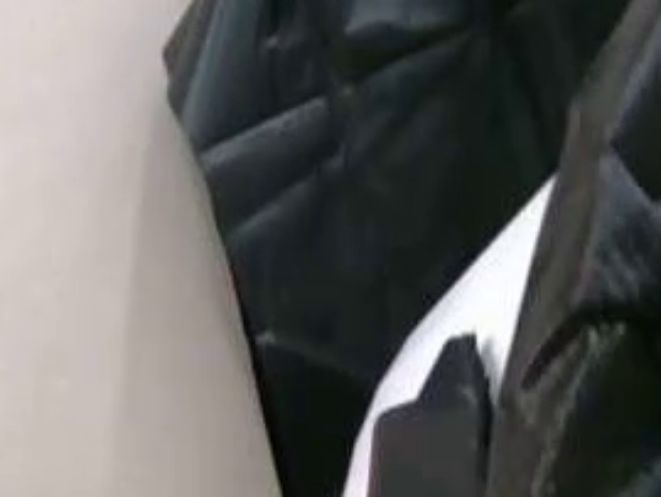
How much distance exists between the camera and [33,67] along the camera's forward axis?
0.368 metres

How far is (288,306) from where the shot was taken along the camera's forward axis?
1.125ft

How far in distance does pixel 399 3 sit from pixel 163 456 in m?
0.195

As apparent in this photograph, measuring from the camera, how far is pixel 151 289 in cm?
38.1

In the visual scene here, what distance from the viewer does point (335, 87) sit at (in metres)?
0.367

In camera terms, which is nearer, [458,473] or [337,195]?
[458,473]

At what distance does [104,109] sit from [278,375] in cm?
12.2

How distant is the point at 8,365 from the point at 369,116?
0.586 ft

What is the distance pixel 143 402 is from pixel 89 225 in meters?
0.064

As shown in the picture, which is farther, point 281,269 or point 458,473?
point 281,269

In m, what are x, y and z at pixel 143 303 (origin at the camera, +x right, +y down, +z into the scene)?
(-0.084, 0.020, 0.379)

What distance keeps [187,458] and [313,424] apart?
0.072m

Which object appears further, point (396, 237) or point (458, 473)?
point (396, 237)

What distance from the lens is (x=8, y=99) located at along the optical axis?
36.4 cm

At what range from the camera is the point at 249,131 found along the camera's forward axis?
0.342 m

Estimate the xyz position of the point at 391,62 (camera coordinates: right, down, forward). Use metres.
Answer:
(0.030, -0.064, 0.383)

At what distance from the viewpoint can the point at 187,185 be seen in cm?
38.9

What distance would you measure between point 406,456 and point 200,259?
0.277 m

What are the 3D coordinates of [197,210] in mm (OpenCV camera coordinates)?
(-61, -12, 390)

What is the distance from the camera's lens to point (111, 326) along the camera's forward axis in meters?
0.374

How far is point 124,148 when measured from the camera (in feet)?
1.245
